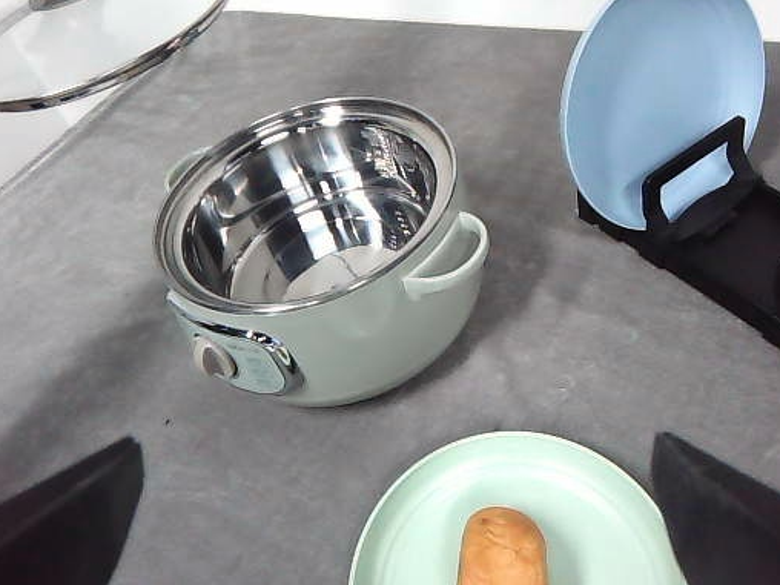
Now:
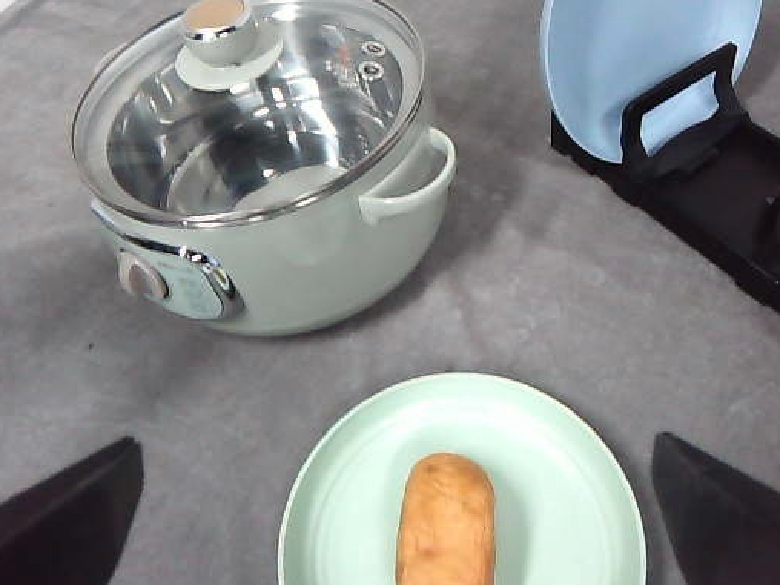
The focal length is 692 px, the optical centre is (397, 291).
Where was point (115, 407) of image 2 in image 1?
[192, 477]
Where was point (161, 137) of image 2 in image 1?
[223, 230]
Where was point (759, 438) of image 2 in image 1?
out of view
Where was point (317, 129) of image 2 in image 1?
[361, 216]
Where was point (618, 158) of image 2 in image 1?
[641, 226]
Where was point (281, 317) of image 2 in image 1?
[339, 387]
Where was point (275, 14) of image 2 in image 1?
[321, 121]
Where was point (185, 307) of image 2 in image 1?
[251, 384]
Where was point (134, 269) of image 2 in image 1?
[207, 351]
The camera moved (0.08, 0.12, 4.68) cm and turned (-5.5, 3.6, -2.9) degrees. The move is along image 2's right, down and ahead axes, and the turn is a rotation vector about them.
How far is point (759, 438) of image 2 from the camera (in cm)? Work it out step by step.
In image 1: out of view, so can't triangulate
Estimated depth ~ 41.6 cm
